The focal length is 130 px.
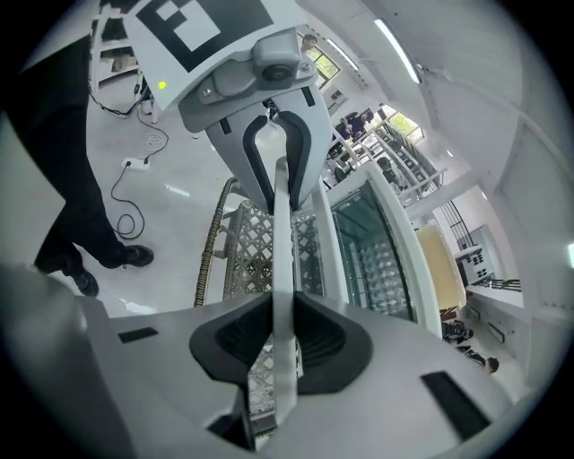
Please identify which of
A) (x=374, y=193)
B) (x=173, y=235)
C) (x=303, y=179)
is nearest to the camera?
(x=303, y=179)

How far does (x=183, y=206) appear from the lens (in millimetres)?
825

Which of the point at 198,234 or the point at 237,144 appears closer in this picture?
the point at 237,144

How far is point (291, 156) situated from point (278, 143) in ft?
8.51

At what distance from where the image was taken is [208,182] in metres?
1.03

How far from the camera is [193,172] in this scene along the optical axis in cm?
97.1

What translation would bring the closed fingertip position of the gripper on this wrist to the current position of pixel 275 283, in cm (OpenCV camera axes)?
(-0.3, -0.6, 0.6)

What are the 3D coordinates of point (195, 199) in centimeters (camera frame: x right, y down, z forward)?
(-70.2, -23.0, 90.7)

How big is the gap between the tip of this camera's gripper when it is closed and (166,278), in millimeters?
847

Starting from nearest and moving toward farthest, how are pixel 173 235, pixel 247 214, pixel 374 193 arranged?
pixel 374 193, pixel 247 214, pixel 173 235

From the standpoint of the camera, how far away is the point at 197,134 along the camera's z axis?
1.14 metres

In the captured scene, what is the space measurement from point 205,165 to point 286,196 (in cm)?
132.3

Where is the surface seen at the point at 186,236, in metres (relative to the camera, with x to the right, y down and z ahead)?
(-0.659, 0.042, 0.766)

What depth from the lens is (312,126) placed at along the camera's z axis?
9.8 cm

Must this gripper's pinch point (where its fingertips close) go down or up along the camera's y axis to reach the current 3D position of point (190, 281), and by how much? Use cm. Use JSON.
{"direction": "down", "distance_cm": 25.6}

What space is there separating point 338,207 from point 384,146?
3472 millimetres

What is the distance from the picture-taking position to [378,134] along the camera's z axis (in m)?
2.52

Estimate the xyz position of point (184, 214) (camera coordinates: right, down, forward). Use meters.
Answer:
(-0.715, -0.104, 0.810)

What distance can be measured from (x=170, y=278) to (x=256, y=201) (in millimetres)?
837

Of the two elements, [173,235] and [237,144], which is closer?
[237,144]

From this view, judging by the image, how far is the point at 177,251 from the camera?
0.69 metres

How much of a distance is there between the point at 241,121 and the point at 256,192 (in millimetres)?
63

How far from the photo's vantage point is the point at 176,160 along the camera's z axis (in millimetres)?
899

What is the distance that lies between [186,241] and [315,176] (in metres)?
0.93

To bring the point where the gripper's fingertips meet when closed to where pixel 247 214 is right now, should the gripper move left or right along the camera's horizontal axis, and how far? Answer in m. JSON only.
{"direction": "left", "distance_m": 0.095}

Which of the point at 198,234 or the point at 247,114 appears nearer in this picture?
the point at 247,114

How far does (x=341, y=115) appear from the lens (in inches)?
167.40
